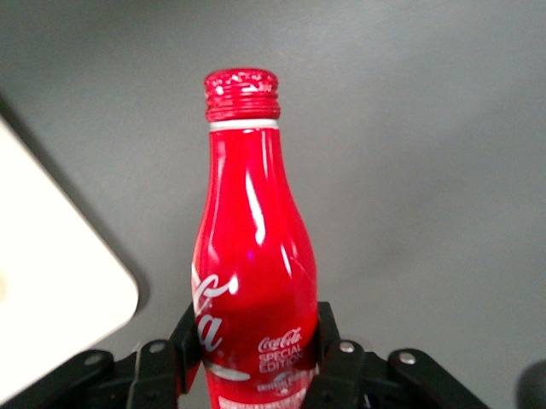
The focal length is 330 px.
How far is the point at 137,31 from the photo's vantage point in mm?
292

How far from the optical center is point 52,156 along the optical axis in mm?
308

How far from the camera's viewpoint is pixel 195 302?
4.95 inches

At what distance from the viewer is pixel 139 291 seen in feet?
1.119

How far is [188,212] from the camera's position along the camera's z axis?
327 mm

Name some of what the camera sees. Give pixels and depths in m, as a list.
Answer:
- bottle (257, 256): 0.114 m
- tray (51, 298): 0.335 m

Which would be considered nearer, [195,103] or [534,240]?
[195,103]

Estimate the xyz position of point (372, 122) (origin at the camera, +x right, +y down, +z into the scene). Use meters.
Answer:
(0.094, -0.081, 0.322)

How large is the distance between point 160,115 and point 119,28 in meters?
0.082

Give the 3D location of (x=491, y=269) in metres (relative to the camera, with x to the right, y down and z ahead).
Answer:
(0.241, 0.073, 0.365)

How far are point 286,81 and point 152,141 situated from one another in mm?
139

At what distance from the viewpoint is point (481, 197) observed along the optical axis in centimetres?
34.7

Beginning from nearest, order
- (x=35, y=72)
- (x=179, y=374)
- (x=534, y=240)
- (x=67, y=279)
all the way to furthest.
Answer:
(x=179, y=374) < (x=35, y=72) < (x=67, y=279) < (x=534, y=240)

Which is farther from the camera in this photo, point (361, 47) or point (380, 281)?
point (380, 281)

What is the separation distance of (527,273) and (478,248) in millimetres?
72

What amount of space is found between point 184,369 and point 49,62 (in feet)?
1.011

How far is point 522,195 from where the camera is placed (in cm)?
35.0

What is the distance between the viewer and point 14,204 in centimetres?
31.3
